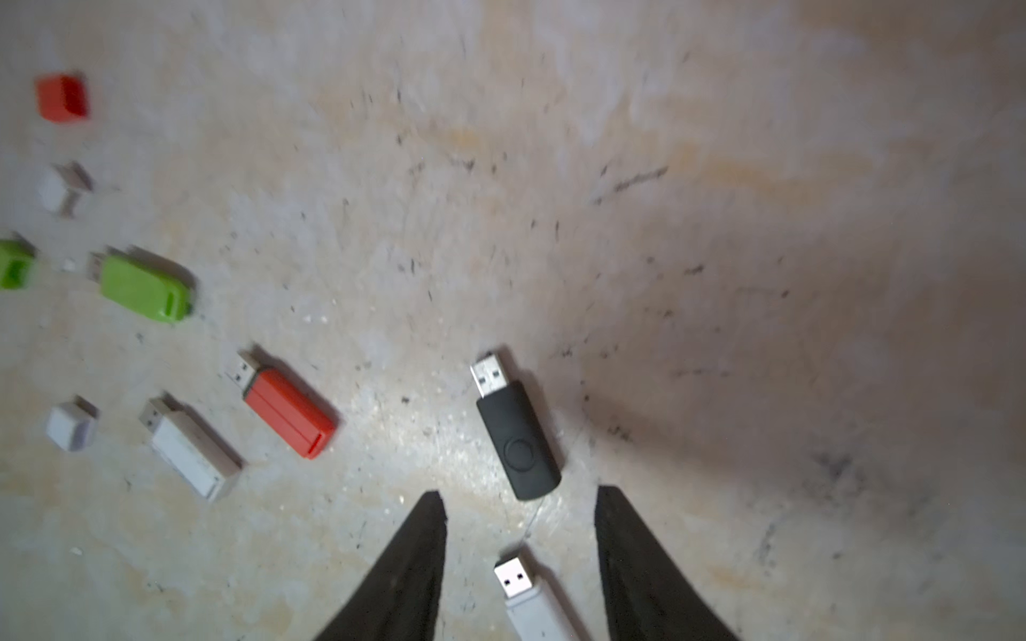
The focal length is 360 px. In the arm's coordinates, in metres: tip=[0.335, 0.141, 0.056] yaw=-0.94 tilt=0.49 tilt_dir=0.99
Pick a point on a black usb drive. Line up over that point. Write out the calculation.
Black usb drive: at (504, 404)
Going straight down, the gripper lands at: (537, 462)
Error right in the picture: about -0.013 m
Error up in the picture: about 0.019 m
Picture right, in the arm's axes = (cos(yaw), sin(yaw)) = (cos(-0.94), sin(-0.94)) = (0.590, -0.808)
Picture up, in the arm's axes = (-sin(yaw), cos(yaw)) = (0.808, 0.590)
Move = error right * picture right + error up * picture up = -0.013 * (0.590, -0.808) + 0.019 * (0.808, 0.590) = (0.008, 0.022) m
Goal = tip + move = (0.335, 0.141) + (0.008, 0.022) = (0.343, 0.163) m
Distance to move = sqrt(0.008^2 + 0.022^2) = 0.023 m
Lined up already (within 0.02 m)? 0.023 >= 0.02, so no
